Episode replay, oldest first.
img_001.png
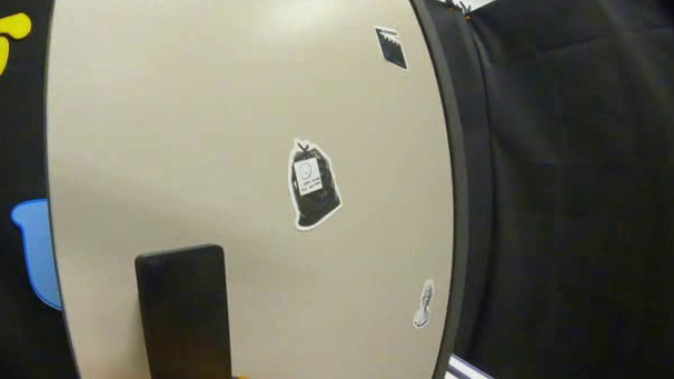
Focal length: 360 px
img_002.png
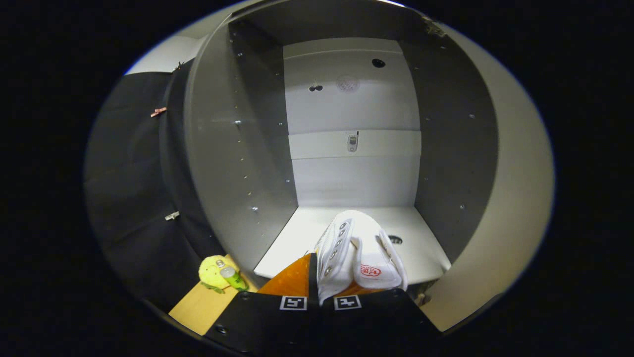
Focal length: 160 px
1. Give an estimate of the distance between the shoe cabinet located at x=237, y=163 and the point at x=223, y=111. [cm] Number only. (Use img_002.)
9.0
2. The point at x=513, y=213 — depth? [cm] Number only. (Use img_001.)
94.2
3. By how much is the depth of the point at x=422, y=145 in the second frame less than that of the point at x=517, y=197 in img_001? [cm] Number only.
60.1
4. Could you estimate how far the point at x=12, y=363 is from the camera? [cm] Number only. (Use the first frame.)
45.1
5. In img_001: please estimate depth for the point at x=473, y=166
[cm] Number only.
96.4
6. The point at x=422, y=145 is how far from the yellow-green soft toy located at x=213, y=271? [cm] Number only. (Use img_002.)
75.8
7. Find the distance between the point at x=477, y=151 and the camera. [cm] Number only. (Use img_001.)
97.4
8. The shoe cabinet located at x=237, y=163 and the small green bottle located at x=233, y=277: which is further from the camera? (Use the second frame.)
small green bottle
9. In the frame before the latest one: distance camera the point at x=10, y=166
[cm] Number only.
51.3
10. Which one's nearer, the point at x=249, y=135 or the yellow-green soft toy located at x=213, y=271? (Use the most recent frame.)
point at x=249, y=135
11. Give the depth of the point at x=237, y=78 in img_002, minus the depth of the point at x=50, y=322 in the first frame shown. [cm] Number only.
-33.3
